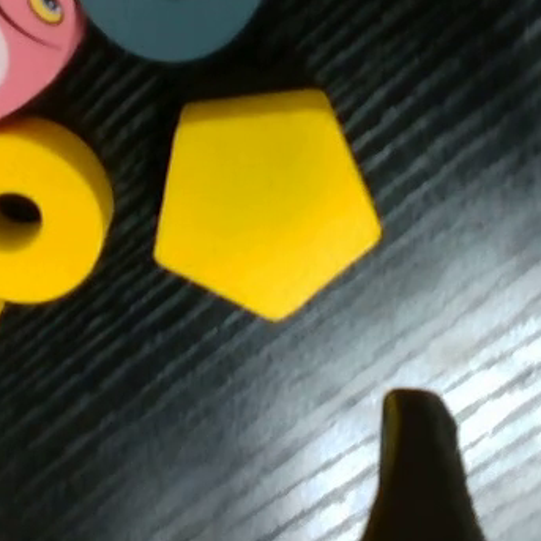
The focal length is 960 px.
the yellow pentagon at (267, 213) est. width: 3.3 cm
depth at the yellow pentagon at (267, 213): 15.0 cm
